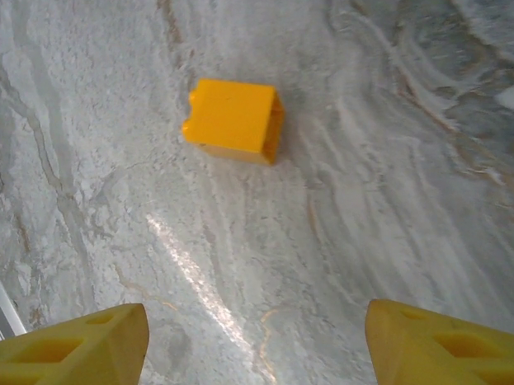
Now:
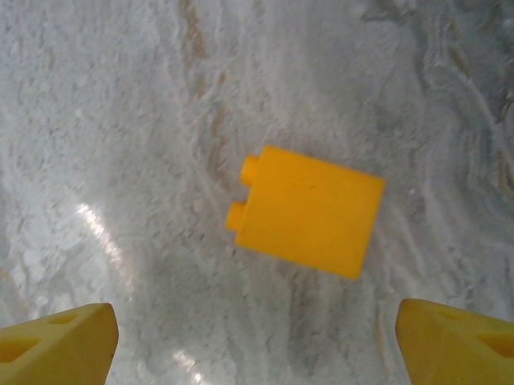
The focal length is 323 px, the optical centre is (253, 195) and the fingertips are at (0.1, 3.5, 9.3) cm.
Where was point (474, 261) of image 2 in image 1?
[383, 153]
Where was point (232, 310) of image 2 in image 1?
[205, 206]
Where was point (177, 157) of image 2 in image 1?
[167, 109]
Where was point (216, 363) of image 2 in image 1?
[197, 244]
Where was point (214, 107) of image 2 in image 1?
[187, 73]
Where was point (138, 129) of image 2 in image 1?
[142, 96]
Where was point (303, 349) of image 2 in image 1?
[256, 230]
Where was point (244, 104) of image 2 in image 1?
[207, 67]
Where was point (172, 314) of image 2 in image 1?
[168, 212]
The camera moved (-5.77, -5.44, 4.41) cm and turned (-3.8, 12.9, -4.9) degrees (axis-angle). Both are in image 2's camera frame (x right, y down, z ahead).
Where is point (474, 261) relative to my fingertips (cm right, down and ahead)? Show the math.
Same point in image 1: (383, 153)
Lens distortion: small
Corrected for the turn = (383, 153) rotated by (3.8, -12.9, 4.9) degrees = (309, 142)
Disparity in x = 309 - 474 = -165 px
Pixels from centre = 309 - 253 = 56 px
Depth = (focal length × move right - pixels from centre × move ahead) / disparity = (323 × (-5.77) - 56 × 4.41) / (-165) = (-1863.71 - 246.96) / (-165) = -2110.67 / (-165) = 12.8 cm
Right of the camera ≈ 8.9 cm
Down from the camera ≈ 2.7 cm
Offset = (right, down, depth) - fingertips = (8.9, 2.7, 12.8) - (0.1, 3.5, 9.3) = (8.8, -0.8, 3.5) cm
Would the fingertips close on that exact spot? no
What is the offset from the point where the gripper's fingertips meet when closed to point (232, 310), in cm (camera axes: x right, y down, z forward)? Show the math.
Same point in image 1: (205, 206)
Lens distortion: small
Corrected for the turn = (205, 206) rotated by (3.8, -12.9, 4.9) degrees = (127, 177)
Disparity in y = 177 - 310 = -133 px
Pixels from centre = 177 - 195 = -18 px
Depth = (focal length × move down - pixels from centre × move ahead) / disparity = (323 × (-5.44) - (-18) × 4.41) / (-133) = (-1757.12 - (-79.38)) / (-133) = -1677.74 / (-133) = 12.6 cm
Right of the camera = (x - centre x) × depth / focal length = (232 - 253) × 12.6 / 323 = -0.8 cm
Down from the camera = (y - centre y) × depth / focal length = (310 - 195) × 12.6 / 323 = 4.5 cm
Offset = (right, down, depth) - fingertips = (-0.8, 4.5, 12.6) - (0.1, 3.5, 9.3) = (-0.9, 1.0, 3.3) cm
Would the fingertips close on that exact spot? no
